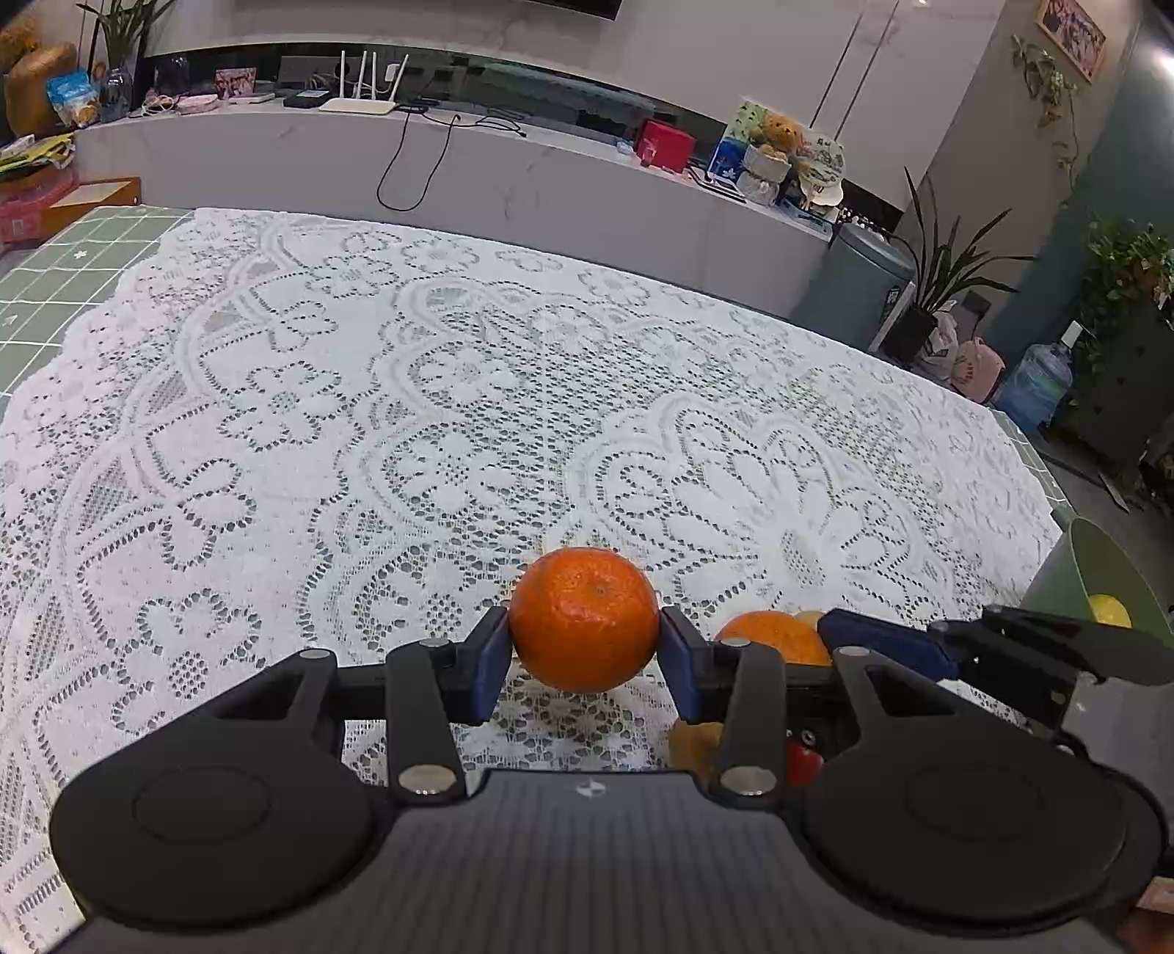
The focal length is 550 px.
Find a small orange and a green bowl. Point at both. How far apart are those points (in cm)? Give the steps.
Small orange: at (585, 617), depth ≈ 13.4 cm
Green bowl: at (1057, 584), depth ≈ 22.6 cm
Difference across the image ≈ 27.1 cm
Depth difference = 22.6 − 13.4 = 9.2 cm
Distance = √(difference across the image² + depth difference²) = √(27.1² + 9.2²) = 28.6 cm
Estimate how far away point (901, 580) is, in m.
0.286
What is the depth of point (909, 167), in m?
1.437
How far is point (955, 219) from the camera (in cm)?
151.8
